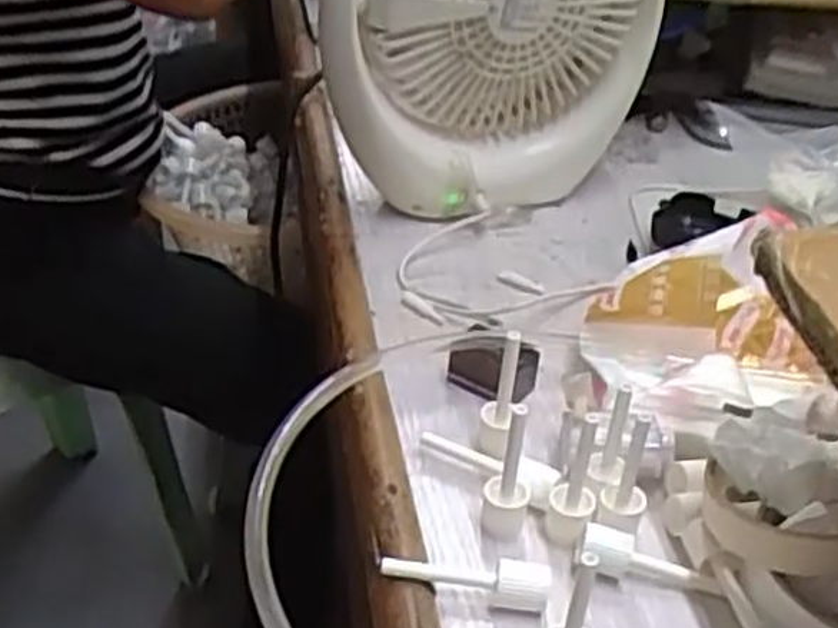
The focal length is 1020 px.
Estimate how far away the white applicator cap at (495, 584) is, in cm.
39.6
